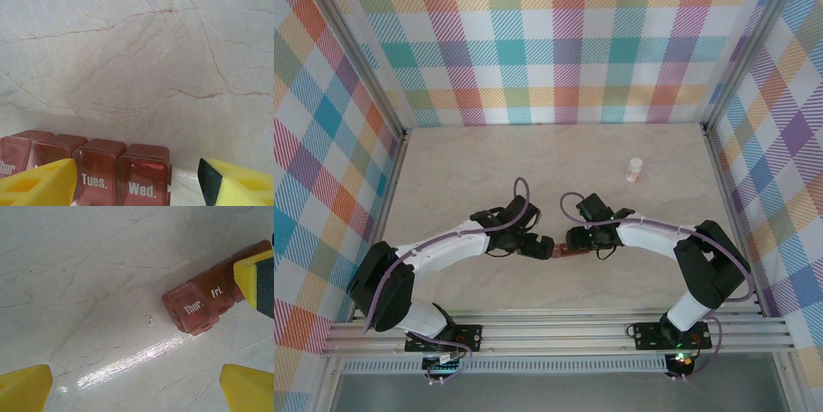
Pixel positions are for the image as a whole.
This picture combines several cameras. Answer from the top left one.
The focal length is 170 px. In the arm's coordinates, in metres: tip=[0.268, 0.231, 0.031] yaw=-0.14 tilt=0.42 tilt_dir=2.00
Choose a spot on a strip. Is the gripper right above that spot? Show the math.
Strip: at (100, 172)
Spot straight below the gripper: (137, 167)
Offset right in the image ≈ -0.021 m
Offset up in the image ≈ -0.003 m
Image right, in the arm's axes = (cos(yaw), sin(yaw)) = (cos(-0.14), sin(-0.14)) = (0.990, -0.140)
Image up, in the arm's axes = (-sin(yaw), cos(yaw)) = (0.140, 0.990)
Move = offset right · image right + offset up · image up = -0.021 · (0.990, -0.140) + (-0.003) · (0.140, 0.990) = (-0.021, 0.000) m
Goal = tip + move = (0.268, 0.231) + (-0.021, 0.000) = (0.247, 0.231) m
Length of the move = √((-0.021)² + 0.000²) = 0.021 m
Lined up (within 0.02 m)? 0.021 ≥ 0.02, so no
